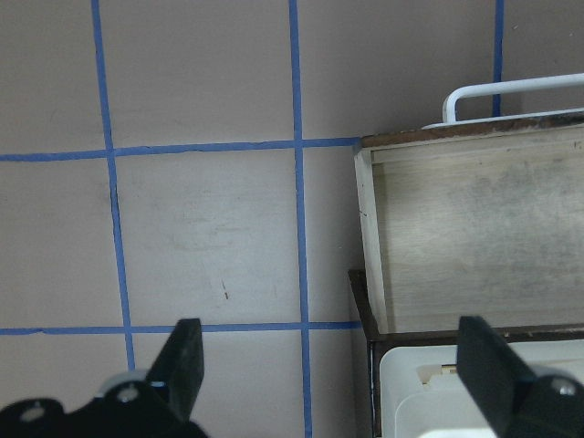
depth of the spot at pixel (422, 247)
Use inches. 16.2 inches
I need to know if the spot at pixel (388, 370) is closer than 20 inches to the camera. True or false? true
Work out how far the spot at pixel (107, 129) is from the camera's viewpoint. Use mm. 530 millimeters
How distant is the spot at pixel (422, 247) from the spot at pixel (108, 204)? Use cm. 38.8 centimeters
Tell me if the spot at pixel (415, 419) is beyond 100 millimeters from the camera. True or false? true
